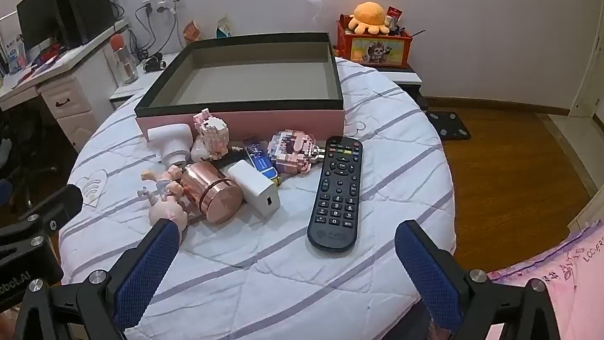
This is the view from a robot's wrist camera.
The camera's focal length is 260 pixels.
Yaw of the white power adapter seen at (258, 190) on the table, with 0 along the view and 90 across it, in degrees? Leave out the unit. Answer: 48
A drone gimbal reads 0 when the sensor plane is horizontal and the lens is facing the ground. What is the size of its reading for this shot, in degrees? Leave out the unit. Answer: 40
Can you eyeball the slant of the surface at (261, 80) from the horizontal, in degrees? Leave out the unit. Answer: 1
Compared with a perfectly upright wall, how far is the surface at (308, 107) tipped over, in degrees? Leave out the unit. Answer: 11
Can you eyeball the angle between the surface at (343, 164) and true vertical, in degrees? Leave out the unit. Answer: 87
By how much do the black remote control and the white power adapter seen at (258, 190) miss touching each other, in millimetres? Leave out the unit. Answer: 35
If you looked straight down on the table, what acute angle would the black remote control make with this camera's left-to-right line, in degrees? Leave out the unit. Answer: 78
